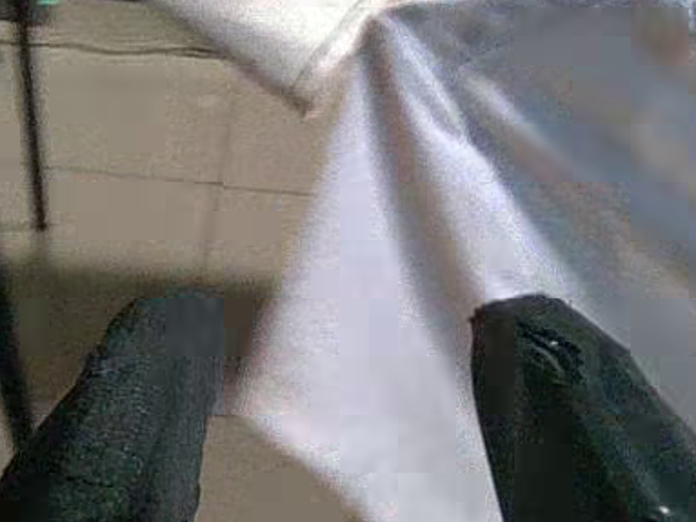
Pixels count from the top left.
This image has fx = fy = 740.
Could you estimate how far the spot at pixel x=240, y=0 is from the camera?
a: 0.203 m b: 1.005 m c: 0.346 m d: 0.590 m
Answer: c
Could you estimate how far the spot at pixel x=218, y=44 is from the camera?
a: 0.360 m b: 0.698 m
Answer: a
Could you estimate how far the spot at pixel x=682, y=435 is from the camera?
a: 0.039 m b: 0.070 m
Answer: b
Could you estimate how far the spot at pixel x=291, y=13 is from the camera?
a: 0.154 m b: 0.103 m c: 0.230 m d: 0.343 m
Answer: d
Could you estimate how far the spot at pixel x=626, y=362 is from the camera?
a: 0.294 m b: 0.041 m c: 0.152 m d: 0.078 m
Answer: d
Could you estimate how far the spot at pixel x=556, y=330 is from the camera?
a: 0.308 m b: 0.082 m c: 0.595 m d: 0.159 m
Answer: b
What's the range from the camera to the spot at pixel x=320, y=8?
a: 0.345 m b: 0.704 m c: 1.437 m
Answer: a
